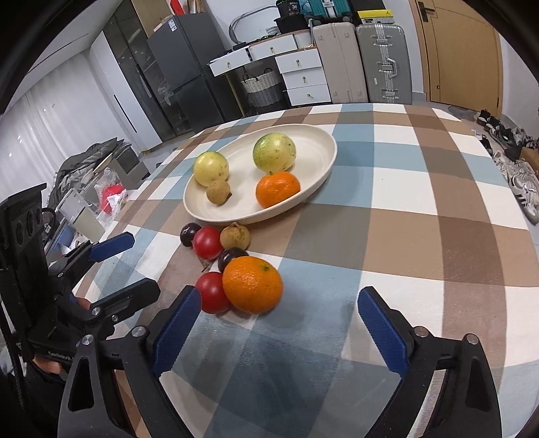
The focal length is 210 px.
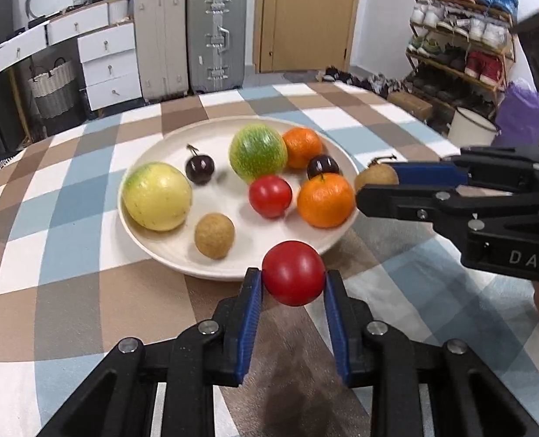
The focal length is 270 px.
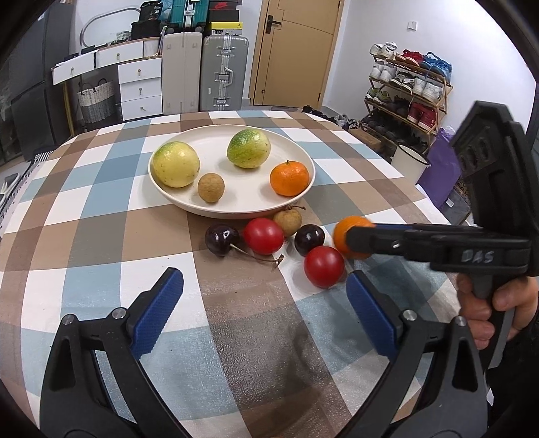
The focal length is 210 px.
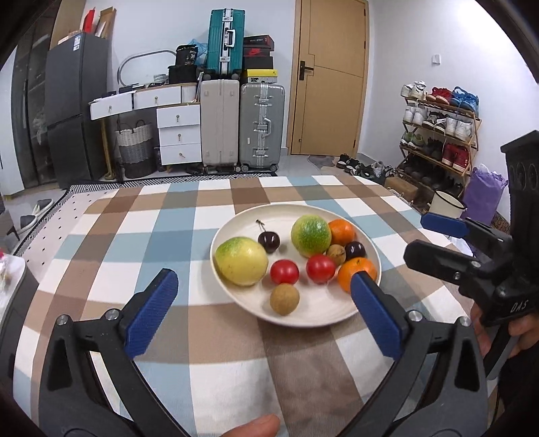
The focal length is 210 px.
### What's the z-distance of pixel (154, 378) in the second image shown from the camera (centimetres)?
7 centimetres

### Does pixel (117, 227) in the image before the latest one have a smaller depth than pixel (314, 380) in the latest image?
No

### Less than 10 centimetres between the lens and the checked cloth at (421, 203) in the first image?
No

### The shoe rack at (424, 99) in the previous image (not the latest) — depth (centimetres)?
91 centimetres

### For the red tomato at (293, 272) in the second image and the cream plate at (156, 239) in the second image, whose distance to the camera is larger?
The cream plate

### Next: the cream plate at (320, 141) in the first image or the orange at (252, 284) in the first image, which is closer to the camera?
The orange

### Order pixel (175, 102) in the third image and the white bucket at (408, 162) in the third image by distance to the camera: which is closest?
The white bucket at (408, 162) in the third image

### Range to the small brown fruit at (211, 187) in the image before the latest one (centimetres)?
19 centimetres

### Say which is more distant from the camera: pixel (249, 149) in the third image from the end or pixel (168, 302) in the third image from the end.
Pixel (249, 149) in the third image from the end

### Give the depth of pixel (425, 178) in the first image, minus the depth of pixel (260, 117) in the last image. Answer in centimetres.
-130 centimetres

